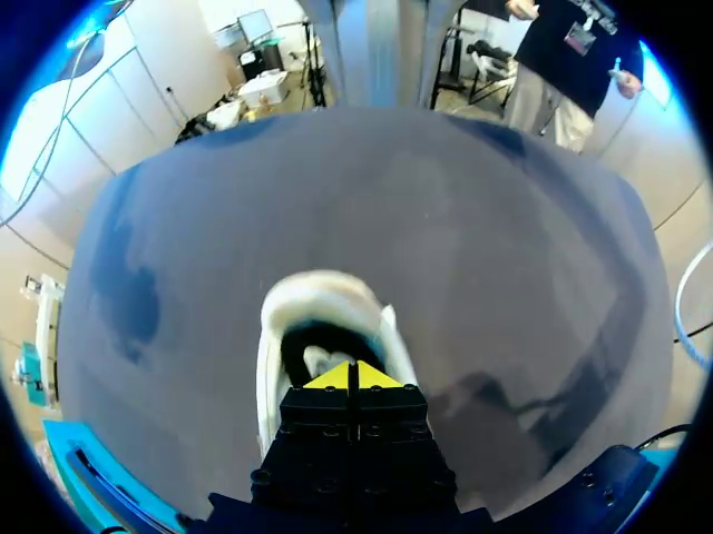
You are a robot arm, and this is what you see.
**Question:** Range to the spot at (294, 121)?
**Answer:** 31.8cm, roughly.

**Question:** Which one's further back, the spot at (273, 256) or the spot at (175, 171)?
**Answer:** Farther: the spot at (175, 171)

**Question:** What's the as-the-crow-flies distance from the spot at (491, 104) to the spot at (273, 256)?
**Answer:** About 253.0cm apart.

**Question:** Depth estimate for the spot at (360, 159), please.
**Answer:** 27.2cm.

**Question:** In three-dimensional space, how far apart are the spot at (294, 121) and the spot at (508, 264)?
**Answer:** I'd say 36.8cm.

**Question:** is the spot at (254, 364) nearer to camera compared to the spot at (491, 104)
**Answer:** Yep

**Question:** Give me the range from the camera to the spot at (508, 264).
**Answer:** Close to 21.1cm.

